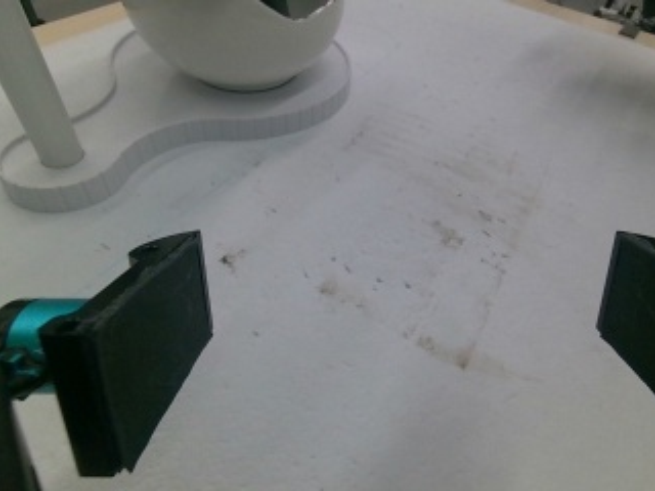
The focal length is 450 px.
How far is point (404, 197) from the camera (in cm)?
26.2
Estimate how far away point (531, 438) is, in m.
0.174
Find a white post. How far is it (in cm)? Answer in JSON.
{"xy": [58, 150], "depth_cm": 22.0}
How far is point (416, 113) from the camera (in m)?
0.328
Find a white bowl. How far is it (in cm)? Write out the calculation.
Location: (232, 43)
Edge pixels: (150, 45), (328, 45)
Size in pixels = 328 - 150 = 178 px
True size ~ 10.5 cm
Distance = focal length * true size / size in pixels = 450 * 10.5 / 178 = 26.5 cm
